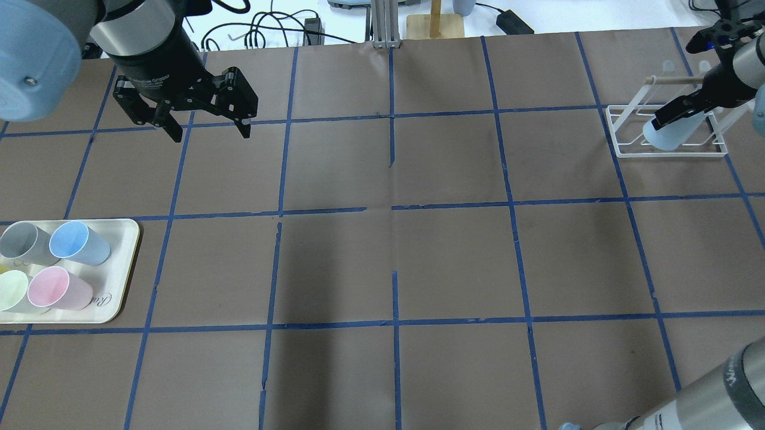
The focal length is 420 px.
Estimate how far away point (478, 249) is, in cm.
83.4
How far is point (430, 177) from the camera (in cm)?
90.7
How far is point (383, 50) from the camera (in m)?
1.052
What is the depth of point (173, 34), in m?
0.399
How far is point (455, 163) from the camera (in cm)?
92.1
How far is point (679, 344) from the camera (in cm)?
74.5
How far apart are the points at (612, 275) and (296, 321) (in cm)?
61.1
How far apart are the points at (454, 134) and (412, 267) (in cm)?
32.8
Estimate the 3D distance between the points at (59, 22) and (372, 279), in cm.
63.9
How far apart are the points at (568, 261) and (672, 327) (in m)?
0.206
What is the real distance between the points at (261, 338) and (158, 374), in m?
0.195
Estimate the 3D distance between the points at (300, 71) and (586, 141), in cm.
70.1
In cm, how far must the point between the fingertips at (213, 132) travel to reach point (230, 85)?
11.9
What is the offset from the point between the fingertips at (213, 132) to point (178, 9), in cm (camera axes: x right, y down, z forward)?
2.5, -9.3, -14.4
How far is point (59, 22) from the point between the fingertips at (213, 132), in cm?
29.5
